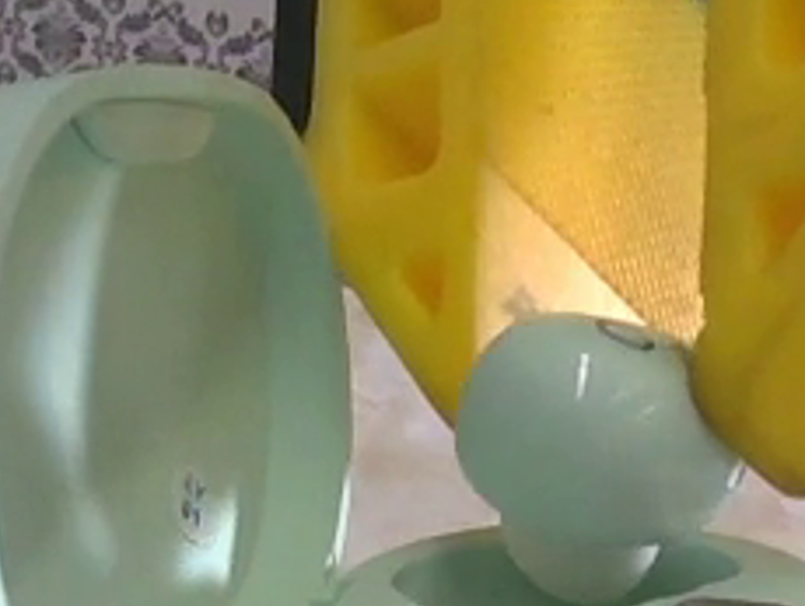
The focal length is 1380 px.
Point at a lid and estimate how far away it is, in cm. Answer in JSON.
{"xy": [99, 408], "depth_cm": 8.1}
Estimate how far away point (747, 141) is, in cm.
8.8
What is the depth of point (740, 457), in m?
0.091
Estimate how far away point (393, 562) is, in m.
0.094
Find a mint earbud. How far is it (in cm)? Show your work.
Position in the image: (579, 443)
Edge pixels: (521, 320), (655, 554)
Apparent size = sqrt((655 - 521)^2 + (554 - 320)^2) = 270 px
Physical size ≈ 1.8 cm
Distance = focal length * physical size / apparent size = 1380 * 1.8 / 270 = 9.2 cm
